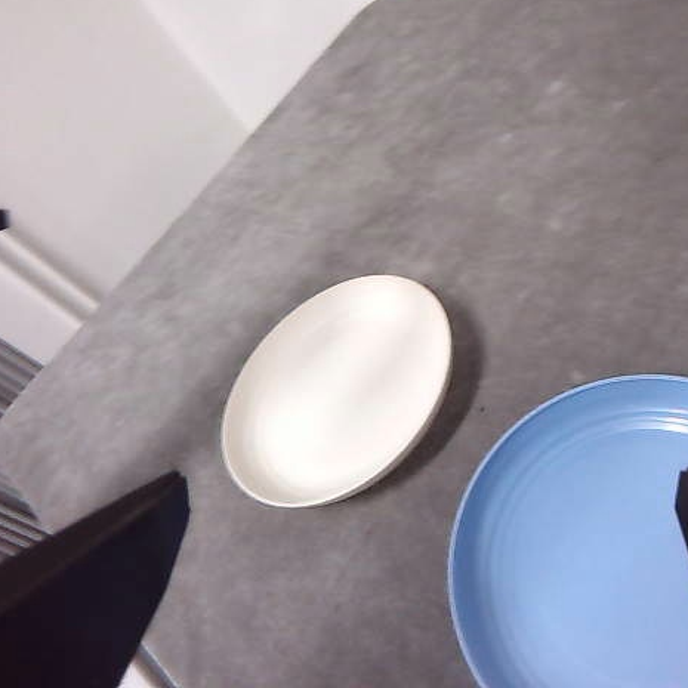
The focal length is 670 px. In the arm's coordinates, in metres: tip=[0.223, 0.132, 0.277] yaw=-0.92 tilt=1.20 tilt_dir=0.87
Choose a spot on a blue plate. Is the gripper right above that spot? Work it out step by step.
Blue plate: pixel (576, 591)
Going straight down, the gripper lands: below the image
Error right in the image: about -0.046 m
Error up in the image: about 0.084 m
Image right, in the arm's axes = (cos(yaw), sin(yaw)) = (cos(-0.92), sin(-0.92)) = (0.606, -0.796)
Image up, in the arm's axes = (-sin(yaw), cos(yaw)) = (0.796, 0.606)
Move = error right * image right + error up * image up = -0.046 * (0.606, -0.796) + 0.084 * (0.796, 0.606) = (0.039, 0.088) m
Target = tip + move = (0.223, 0.132) + (0.039, 0.088) = (0.262, 0.220) m
Distance to move = sqrt(0.039^2 + 0.088^2) = 0.096 m
Lined up (within 0.02 m)? 0.096 >= 0.02, so no
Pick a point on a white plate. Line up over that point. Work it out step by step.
White plate: pixel (336, 395)
Going straight down, the gripper lands: below the image
Error right in the image: about -0.205 m
Error up in the image: about 0.258 m
Image right, in the arm's axes = (cos(yaw), sin(yaw)) = (cos(-0.92), sin(-0.92)) = (0.606, -0.796)
Image up, in the arm's axes = (-sin(yaw), cos(yaw)) = (0.796, 0.606)
Move = error right * image right + error up * image up = -0.205 * (0.606, -0.796) + 0.258 * (0.796, 0.606) = (0.081, 0.320) m
Target = tip + move = (0.223, 0.132) + (0.081, 0.320) = (0.304, 0.452) m
Distance to move = sqrt(0.081^2 + 0.320^2) = 0.330 m
Lined up to begin with (within 0.02 m)? 0.330 >= 0.02, so no
